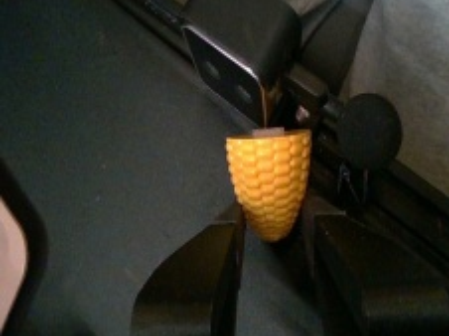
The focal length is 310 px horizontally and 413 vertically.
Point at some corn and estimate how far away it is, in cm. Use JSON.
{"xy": [265, 182], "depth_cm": 12.1}
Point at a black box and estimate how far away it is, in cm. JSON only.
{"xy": [249, 22], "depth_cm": 12.1}
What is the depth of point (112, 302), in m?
0.181
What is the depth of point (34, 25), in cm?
20.9
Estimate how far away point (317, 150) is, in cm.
16.3
